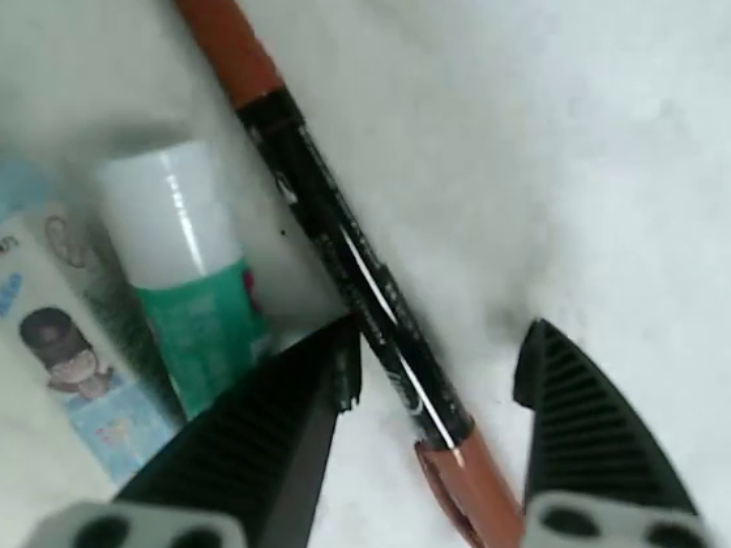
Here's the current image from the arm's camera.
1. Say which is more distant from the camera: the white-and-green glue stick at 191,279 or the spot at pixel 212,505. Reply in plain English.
The white-and-green glue stick at 191,279, it's more distant.
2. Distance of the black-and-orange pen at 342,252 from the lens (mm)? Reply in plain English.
125 mm from the camera.
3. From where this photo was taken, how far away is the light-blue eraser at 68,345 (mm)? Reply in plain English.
Estimated at 118 mm.
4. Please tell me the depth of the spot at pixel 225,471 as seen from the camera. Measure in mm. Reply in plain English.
Around 94 mm.
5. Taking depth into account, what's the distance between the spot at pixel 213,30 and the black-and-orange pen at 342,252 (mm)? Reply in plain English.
It's about 49 mm.
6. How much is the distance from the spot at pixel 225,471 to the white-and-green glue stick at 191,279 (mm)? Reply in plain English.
It comes to 38 mm.
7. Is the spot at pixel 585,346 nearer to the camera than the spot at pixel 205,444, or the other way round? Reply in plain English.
Looks like the spot at pixel 205,444.
